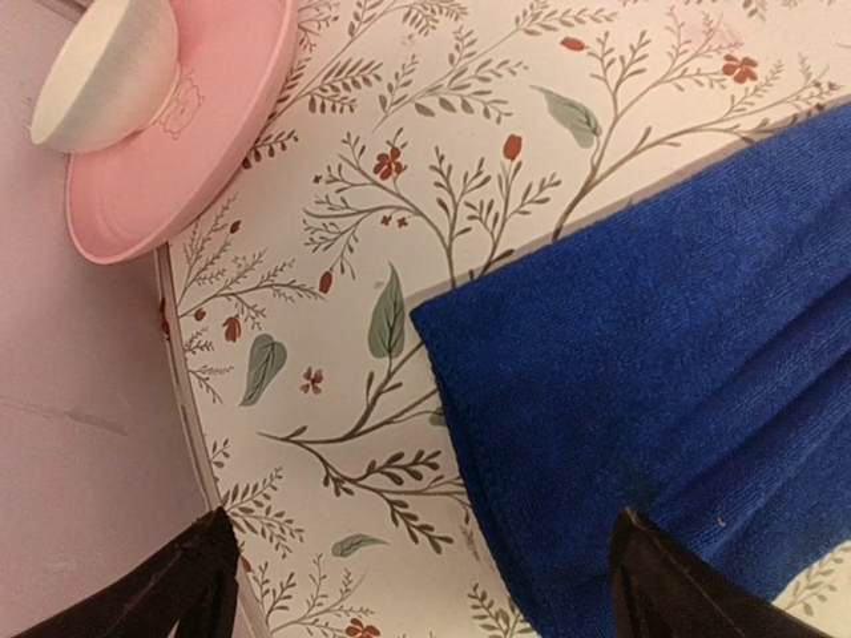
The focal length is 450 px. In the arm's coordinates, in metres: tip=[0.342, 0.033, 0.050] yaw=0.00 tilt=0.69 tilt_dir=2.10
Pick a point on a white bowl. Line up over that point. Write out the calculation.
White bowl: pixel (111, 80)
Going straight down, the gripper lands at: (479, 495)
Gap right in the image ≈ -0.165 m
Gap up in the image ≈ 0.178 m
Image right, in the arm's axes = (cos(yaw), sin(yaw)) = (cos(0.00), sin(0.00)) = (1.000, 0.000)
Image up, in the arm's axes = (-sin(yaw), cos(yaw)) = (0.000, 1.000)
Move = gap right × image right + gap up × image up = -0.165 × (1.000, 0.000) + 0.178 × (0.000, 1.000) = (-0.165, 0.178) m
New position = tip + move = (0.342, 0.033) + (-0.165, 0.178) = (0.177, 0.211) m
Length of the move = √((-0.165)² + 0.178²) = 0.243 m
Already lined up (within 0.02 m)? 0.243 ≥ 0.02, so no
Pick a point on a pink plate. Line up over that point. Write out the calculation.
Pink plate: pixel (137, 192)
Going straight down, the gripper lands at: (479, 495)
Gap right in the image ≈ -0.201 m
Gap up in the image ≈ 0.141 m
Image right, in the arm's axes = (cos(yaw), sin(yaw)) = (cos(0.00), sin(0.00)) = (1.000, 0.000)
Image up, in the arm's axes = (-sin(yaw), cos(yaw)) = (0.000, 1.000)
Move = gap right × image right + gap up × image up = -0.201 × (1.000, 0.000) + 0.141 × (0.000, 1.000) = (-0.201, 0.141) m
New position = tip + move = (0.342, 0.033) + (-0.201, 0.141) = (0.141, 0.174) m
Length of the move = √((-0.201)² + 0.141²) = 0.246 m
Already lined up (within 0.02 m)? 0.246 ≥ 0.02, so no
